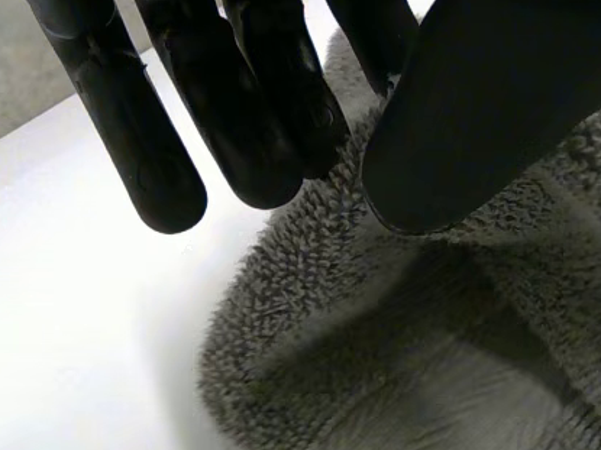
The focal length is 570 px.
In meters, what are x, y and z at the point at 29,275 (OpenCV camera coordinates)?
(-0.157, 0.029, 0.340)

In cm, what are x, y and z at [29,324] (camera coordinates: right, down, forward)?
(-13.9, 5.1, 30.1)

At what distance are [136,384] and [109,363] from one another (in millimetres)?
24

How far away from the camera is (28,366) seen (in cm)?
27.4

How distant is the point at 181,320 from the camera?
0.839ft

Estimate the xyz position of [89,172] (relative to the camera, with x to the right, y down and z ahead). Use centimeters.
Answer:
(-15.7, -3.9, 43.2)

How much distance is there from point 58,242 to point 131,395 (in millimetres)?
159

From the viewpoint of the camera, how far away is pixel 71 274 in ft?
1.06

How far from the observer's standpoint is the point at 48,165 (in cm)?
47.7

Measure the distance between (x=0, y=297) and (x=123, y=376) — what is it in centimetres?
13.6

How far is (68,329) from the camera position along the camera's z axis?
28.4cm

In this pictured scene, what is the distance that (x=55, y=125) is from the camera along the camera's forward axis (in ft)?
1.87

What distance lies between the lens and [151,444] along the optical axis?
20.9 centimetres

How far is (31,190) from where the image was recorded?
0.45 meters

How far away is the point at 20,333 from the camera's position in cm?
29.8

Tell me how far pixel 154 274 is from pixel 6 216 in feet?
0.64
